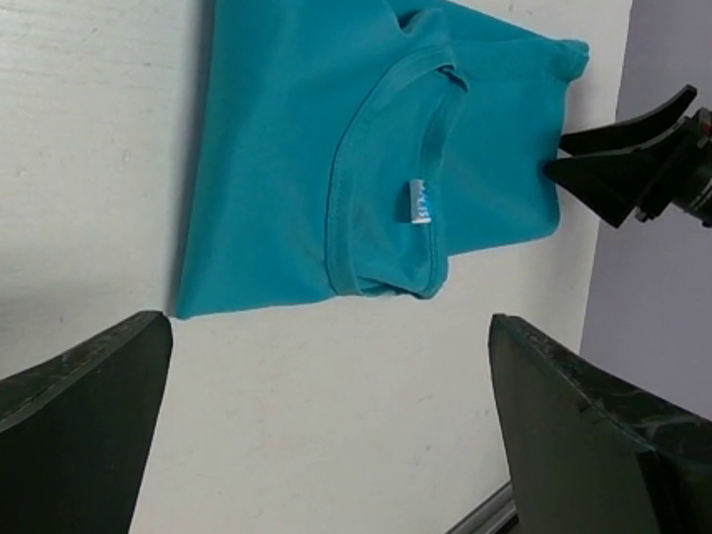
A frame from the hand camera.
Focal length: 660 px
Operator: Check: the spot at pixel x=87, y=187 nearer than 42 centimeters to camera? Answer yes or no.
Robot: yes
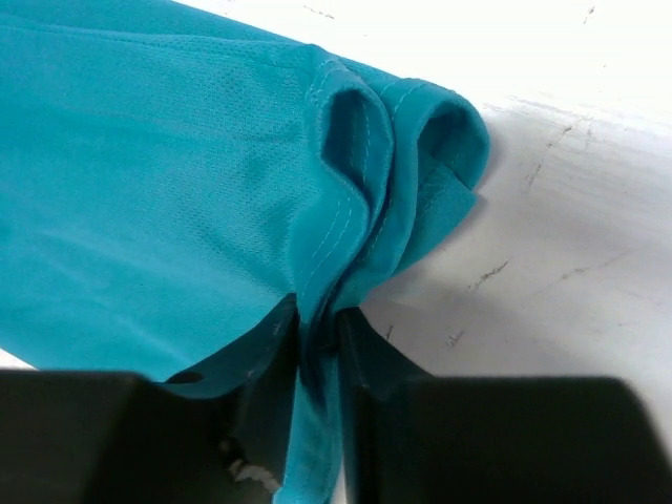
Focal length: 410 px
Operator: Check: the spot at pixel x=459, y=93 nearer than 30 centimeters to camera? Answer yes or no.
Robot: yes
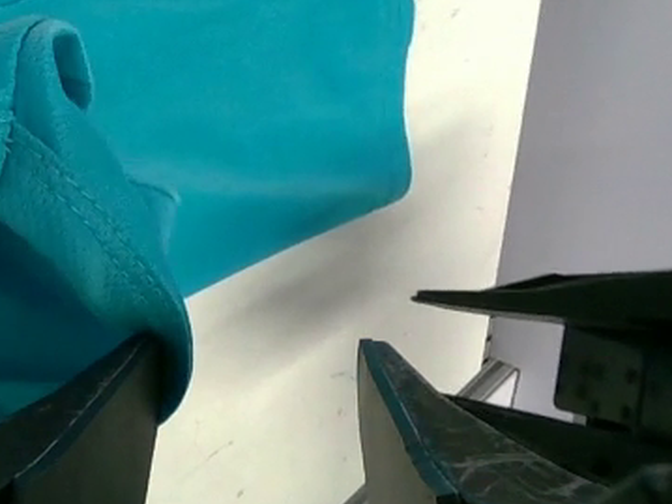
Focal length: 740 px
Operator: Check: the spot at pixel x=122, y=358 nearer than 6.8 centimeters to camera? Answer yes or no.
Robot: no
